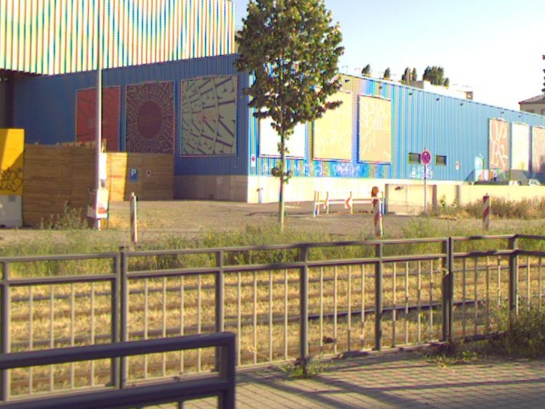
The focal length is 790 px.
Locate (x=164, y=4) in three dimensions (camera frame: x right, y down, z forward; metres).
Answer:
(-9.02, -16.06, 65.82)

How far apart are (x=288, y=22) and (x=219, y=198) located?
21.2 meters

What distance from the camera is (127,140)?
50.1 metres

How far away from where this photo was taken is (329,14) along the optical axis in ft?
54.1

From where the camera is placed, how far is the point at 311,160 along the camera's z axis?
49.4 m

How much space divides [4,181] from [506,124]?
191ft

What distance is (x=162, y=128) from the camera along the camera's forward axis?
158 feet

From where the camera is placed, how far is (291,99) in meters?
16.6

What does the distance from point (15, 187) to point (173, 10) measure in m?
44.0

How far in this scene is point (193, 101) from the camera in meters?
46.5

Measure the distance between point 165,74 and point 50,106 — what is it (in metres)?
11.3

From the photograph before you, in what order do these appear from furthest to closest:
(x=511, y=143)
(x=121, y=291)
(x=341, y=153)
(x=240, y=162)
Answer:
(x=511, y=143) → (x=341, y=153) → (x=240, y=162) → (x=121, y=291)

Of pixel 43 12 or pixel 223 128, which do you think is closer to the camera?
pixel 223 128

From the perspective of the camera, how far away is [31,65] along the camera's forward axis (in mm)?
58418

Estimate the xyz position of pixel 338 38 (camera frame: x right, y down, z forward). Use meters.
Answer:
(1.39, -3.33, 16.43)

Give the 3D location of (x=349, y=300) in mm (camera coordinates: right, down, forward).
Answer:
(936, 1115, 9731)

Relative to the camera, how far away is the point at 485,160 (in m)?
70.6

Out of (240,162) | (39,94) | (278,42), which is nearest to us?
(278,42)

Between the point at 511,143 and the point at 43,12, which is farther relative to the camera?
the point at 511,143

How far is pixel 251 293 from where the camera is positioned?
10226 millimetres

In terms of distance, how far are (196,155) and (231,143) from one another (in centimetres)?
282

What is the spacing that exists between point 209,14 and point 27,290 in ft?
206
